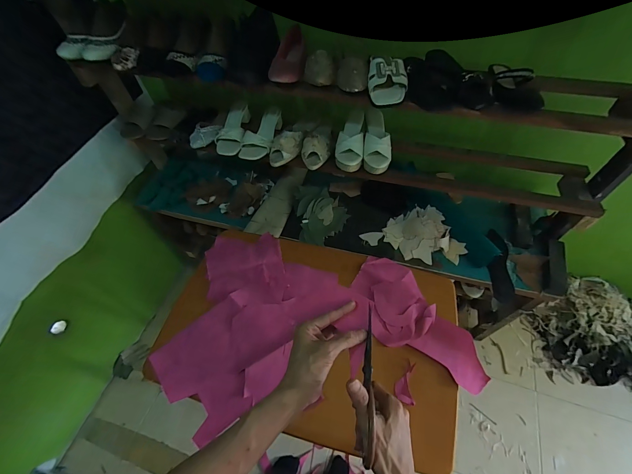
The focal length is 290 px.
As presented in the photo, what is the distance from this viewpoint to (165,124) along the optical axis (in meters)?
1.060

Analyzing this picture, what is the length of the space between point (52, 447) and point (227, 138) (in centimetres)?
142.6

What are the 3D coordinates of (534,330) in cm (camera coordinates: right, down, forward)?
(106.4, 45.5, 140.6)

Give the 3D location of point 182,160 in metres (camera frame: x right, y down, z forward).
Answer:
(-0.575, -0.329, 1.246)

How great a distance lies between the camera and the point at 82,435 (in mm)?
1260

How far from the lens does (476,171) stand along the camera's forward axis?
1.115m

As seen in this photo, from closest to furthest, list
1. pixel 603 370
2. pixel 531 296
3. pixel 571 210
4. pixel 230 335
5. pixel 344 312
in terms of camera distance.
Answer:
pixel 344 312 → pixel 230 335 → pixel 571 210 → pixel 531 296 → pixel 603 370

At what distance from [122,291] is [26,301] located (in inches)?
15.60

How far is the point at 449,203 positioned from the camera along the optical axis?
1.123m

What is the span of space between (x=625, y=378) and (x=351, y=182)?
1.468 metres

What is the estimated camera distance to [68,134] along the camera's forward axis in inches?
35.74

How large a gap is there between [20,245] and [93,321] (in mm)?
475

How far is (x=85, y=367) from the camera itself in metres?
1.214

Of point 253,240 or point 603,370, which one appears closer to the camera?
point 253,240

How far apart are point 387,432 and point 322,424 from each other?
51.5 centimetres

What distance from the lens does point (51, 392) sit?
3.569 feet

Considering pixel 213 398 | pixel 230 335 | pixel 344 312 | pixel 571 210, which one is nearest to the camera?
pixel 344 312

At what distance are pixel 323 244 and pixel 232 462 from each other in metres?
0.728

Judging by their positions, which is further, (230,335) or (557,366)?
(557,366)

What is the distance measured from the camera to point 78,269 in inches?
42.82

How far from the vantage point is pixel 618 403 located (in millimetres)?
1213

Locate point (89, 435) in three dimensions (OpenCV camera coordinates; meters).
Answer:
(-1.001, 0.876, 1.274)

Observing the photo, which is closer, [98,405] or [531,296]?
[531,296]
